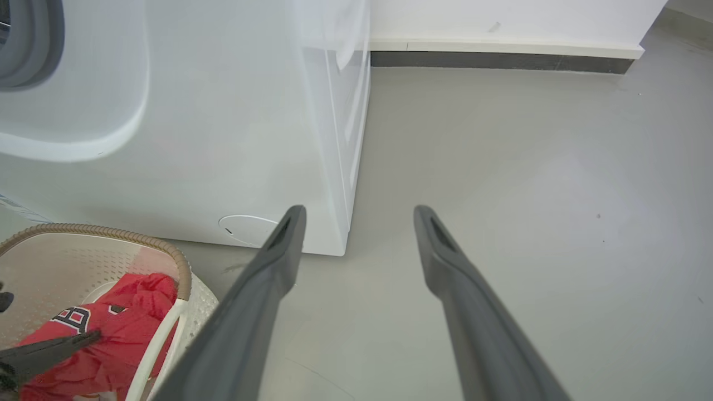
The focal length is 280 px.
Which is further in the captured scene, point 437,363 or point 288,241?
point 437,363

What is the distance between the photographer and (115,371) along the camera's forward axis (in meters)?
0.313

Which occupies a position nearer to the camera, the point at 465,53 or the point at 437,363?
the point at 437,363

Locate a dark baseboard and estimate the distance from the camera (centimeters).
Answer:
(501,58), 71.1 centimeters

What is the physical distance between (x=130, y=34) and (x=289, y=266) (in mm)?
212

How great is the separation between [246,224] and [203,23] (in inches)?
10.23

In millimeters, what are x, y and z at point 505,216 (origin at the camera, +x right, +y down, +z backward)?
(266, 35, -481)

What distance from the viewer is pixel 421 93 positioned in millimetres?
700

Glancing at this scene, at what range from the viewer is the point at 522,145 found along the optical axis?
57.5 cm

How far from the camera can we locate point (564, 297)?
1.296 ft

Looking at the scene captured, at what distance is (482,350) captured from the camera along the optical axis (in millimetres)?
61

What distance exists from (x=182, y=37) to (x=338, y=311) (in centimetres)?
37.2

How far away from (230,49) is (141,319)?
14.34 inches

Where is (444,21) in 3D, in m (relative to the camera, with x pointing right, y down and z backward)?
(0.221, -0.432, -0.668)

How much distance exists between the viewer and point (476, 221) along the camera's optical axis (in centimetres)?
48.0

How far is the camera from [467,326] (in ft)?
0.222

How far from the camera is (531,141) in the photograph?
579 millimetres

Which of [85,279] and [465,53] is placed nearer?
[85,279]
